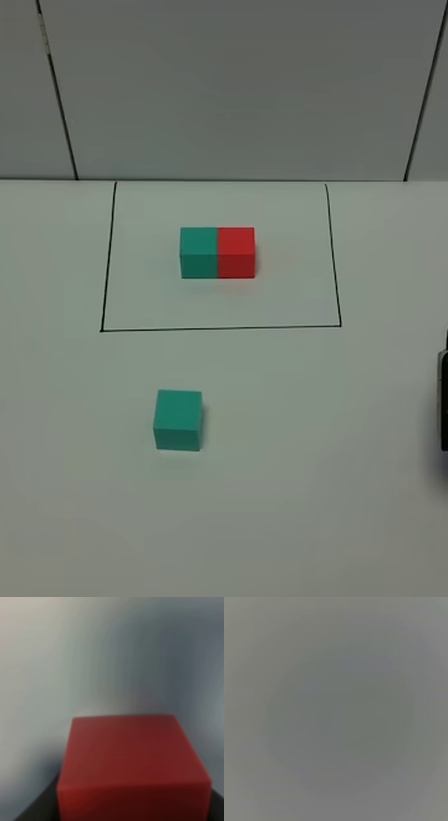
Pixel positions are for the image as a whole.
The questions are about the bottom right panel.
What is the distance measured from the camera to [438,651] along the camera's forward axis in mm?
376

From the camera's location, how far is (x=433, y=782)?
31.0 centimetres

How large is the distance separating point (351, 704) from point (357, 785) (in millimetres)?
81

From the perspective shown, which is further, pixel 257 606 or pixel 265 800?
pixel 257 606

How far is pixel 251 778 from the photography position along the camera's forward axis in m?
0.318

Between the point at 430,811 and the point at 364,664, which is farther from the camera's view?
the point at 364,664

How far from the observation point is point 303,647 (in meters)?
0.383

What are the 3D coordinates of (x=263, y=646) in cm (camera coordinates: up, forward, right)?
(6.8, 38.5, -7.8)

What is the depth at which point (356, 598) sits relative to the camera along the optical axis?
1.351 feet

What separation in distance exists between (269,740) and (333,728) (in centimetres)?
6.0

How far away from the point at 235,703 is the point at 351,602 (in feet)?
0.572

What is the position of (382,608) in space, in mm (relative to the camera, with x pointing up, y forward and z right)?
(114, 403, 54)

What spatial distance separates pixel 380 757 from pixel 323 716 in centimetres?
6.8

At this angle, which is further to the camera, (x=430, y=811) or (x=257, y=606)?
(x=257, y=606)

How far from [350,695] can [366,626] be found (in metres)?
0.090

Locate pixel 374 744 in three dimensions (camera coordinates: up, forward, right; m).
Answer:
(-0.033, 0.329, 0.036)

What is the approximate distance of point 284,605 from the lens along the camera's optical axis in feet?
1.347

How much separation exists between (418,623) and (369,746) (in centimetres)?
15.8

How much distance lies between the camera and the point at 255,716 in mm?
346

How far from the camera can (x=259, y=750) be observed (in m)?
0.330

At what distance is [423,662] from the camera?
368mm
